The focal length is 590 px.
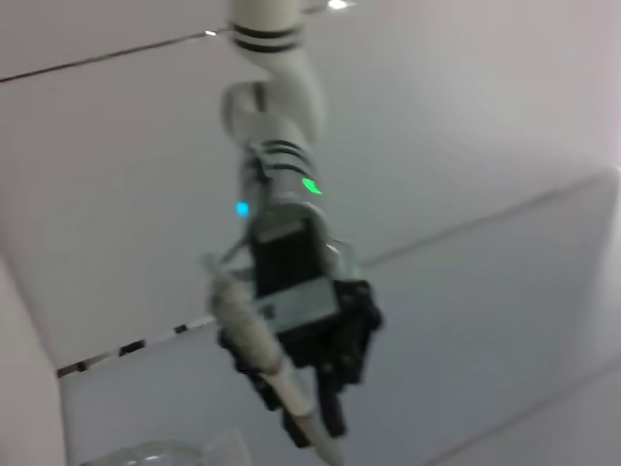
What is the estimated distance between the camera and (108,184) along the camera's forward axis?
2.609ft

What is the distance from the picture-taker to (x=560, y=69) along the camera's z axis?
1.00m

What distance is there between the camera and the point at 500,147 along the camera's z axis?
101.7 centimetres

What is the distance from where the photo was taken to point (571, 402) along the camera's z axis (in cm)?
68.6

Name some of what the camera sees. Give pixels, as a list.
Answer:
- pen (267, 364)

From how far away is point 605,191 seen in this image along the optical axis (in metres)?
1.06

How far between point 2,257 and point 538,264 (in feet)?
2.52

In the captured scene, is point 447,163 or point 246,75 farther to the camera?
point 447,163

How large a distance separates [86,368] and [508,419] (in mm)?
598

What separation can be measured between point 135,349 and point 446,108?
617 mm

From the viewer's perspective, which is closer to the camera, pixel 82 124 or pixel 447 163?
pixel 82 124

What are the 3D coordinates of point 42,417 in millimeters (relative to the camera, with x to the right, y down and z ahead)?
(-322, 215, 697)

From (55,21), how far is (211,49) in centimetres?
18.6

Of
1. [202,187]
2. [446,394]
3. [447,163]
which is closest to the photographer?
[446,394]

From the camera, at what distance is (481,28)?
919 millimetres

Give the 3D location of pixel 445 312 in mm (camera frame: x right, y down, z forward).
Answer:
(188, 113, 857)

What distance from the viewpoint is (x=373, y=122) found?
91.1 cm

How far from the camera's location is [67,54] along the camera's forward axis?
719 millimetres
